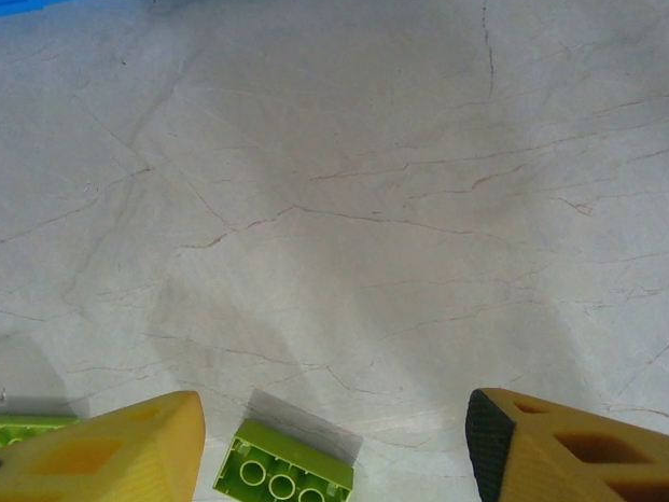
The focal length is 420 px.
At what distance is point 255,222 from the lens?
22.3 centimetres

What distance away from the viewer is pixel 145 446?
2.59 inches

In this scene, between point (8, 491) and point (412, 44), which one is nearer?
point (8, 491)

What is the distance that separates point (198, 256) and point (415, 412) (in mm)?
141

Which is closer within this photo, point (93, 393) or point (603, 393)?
point (603, 393)

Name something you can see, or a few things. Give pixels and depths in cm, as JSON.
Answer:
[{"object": "lime-green lego", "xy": [283, 471], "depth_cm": 20.9}]

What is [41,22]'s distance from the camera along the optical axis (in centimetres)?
22.7

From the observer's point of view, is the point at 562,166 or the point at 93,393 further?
the point at 93,393

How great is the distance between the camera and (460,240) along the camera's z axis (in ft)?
0.70

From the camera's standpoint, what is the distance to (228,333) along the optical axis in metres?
0.23

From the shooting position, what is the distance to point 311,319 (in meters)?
0.22

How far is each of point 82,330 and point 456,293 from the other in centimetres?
20.6

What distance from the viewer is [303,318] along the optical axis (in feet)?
0.73

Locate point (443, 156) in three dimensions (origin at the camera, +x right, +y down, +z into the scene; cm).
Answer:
(5.5, -4.7, 21.4)

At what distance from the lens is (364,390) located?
0.22 m

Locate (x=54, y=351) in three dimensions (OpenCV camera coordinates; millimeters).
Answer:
(-160, 57, 237)
